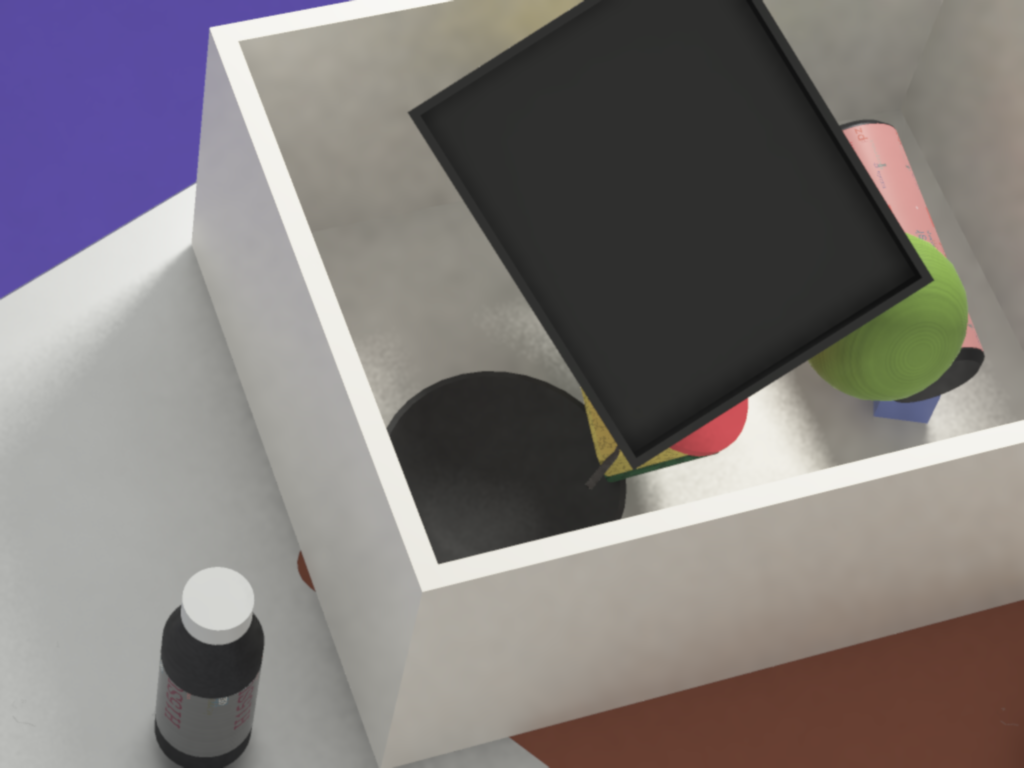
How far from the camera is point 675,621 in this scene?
1.34m

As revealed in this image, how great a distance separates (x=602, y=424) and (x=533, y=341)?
10.3 cm

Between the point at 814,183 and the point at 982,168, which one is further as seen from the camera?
the point at 982,168

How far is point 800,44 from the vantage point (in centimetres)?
152.6

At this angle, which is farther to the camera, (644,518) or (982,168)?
(982,168)

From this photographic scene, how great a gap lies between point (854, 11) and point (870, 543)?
0.31m

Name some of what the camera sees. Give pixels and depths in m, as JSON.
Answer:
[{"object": "bowl", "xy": [500, 463], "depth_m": 1.454}, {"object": "bottle", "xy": [209, 671], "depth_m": 1.278}]

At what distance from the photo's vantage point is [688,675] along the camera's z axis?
139.7 cm

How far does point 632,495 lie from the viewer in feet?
4.79

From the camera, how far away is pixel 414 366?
1482 millimetres

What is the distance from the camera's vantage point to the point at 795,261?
52.53 inches

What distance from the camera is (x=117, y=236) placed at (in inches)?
59.18

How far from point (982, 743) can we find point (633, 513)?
7.78 inches

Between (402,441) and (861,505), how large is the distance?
24.2cm

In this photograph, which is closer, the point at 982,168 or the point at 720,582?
the point at 720,582

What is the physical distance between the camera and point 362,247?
1.52 m

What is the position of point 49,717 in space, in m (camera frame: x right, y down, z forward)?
(-0.208, 0.150, 1.358)

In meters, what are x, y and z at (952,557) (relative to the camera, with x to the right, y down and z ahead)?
(0.202, 0.080, 1.387)
